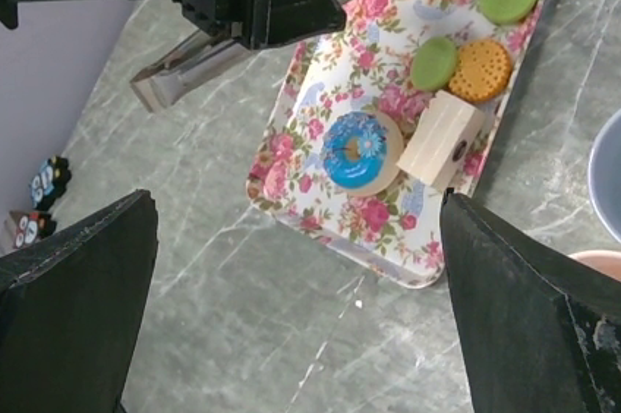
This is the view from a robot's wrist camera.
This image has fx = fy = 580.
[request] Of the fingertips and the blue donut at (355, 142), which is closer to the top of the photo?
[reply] The blue donut at (355, 142) is nearer the top of the photo than the fingertips.
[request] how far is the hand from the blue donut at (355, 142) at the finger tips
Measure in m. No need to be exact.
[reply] Distance from the claw tips to the blue donut at (355, 142) is estimated at 0.31 m.
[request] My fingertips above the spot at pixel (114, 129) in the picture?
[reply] No.
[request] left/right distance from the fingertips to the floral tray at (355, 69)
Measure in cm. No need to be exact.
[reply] The left/right gap between the gripper fingers and the floral tray at (355, 69) measures 4 cm right.
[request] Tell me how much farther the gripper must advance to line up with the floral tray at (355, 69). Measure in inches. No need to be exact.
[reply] Moving straight along its axis, the tool tip reaches the level of the floral tray at (355, 69) after 11 in.
